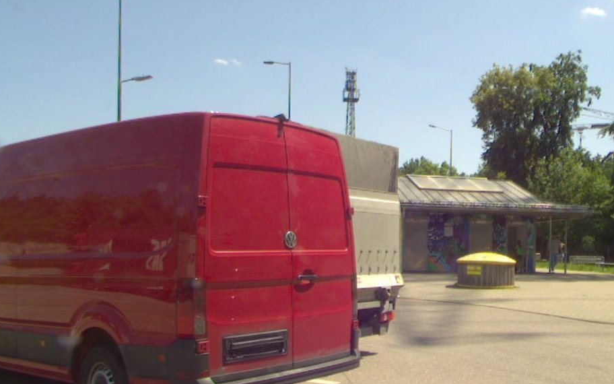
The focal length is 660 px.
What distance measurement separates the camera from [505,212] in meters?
27.7

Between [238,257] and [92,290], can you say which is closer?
[238,257]

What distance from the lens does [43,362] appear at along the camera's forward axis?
636 cm

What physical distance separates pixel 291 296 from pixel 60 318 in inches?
83.5

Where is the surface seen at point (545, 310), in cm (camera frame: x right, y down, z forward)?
(560, 267, 1482)

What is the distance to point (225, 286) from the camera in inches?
202

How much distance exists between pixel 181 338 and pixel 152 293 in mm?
469

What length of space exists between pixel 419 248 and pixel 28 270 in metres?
23.2

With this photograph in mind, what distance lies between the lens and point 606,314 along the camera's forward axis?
13.9 metres

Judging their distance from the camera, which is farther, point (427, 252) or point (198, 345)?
point (427, 252)

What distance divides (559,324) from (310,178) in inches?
336

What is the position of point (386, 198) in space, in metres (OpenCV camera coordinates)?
(1.13, 0.09, 9.30)

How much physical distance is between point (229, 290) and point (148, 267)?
2.22 ft

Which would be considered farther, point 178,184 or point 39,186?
point 39,186

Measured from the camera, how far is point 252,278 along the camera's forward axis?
526 cm

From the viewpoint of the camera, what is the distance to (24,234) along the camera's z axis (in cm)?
681

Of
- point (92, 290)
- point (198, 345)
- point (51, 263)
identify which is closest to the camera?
point (198, 345)

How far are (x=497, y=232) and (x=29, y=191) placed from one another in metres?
25.1

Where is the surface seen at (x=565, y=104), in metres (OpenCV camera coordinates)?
(24.69, -8.09, 61.25)

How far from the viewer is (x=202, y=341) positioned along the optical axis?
16.1ft

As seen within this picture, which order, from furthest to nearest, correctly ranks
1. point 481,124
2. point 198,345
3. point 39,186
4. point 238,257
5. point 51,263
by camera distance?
point 481,124, point 39,186, point 51,263, point 238,257, point 198,345

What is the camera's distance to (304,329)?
5.60m

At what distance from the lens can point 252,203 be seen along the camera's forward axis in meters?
5.36
